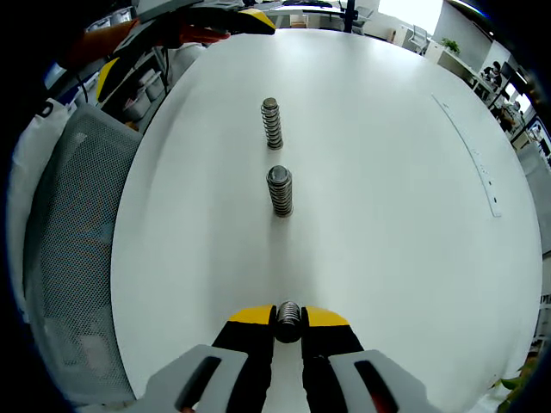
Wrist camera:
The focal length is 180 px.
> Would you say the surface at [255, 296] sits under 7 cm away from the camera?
no
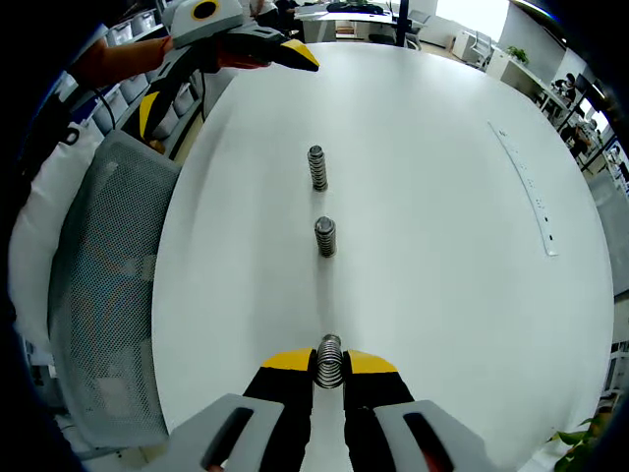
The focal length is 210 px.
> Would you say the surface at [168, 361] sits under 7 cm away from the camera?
no
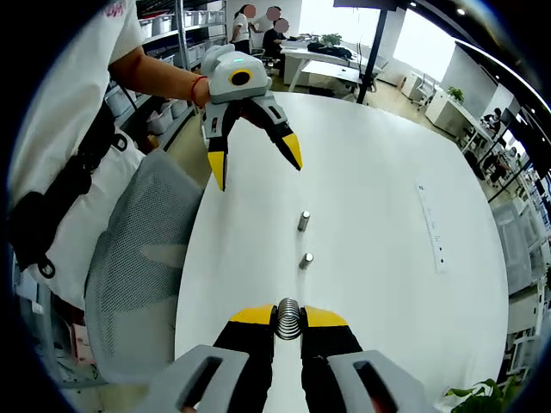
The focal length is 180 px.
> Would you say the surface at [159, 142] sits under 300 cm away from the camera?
yes
